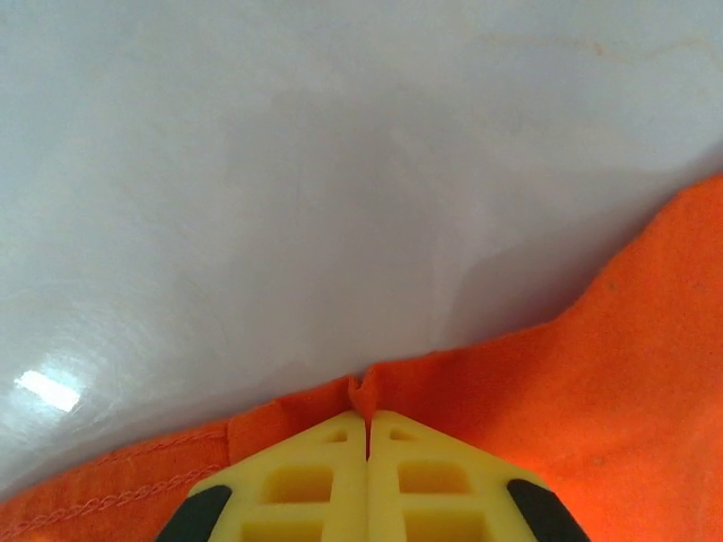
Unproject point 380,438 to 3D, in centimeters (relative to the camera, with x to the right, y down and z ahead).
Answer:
(0.3, 3.0, 7.8)

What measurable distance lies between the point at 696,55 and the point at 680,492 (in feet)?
0.317

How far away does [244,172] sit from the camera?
79mm

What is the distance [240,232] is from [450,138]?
0.042 metres

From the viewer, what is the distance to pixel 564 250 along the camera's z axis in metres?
0.090

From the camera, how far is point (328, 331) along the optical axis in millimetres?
88

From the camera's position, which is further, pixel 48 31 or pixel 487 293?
pixel 487 293

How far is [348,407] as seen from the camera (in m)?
0.092

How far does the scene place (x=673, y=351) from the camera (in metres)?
0.093

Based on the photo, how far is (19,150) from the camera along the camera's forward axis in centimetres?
7.4

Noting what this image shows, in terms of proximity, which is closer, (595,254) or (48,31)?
(48,31)

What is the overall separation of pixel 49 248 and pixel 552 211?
0.094 metres

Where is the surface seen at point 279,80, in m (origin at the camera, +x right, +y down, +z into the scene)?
(-0.014, -0.033, 0.076)

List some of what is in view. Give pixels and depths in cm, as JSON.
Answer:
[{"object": "orange cloth", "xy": [364, 393], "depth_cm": 8.9}]

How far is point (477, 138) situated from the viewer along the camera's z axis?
83mm

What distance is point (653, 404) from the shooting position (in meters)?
0.096

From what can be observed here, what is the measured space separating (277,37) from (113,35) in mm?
26
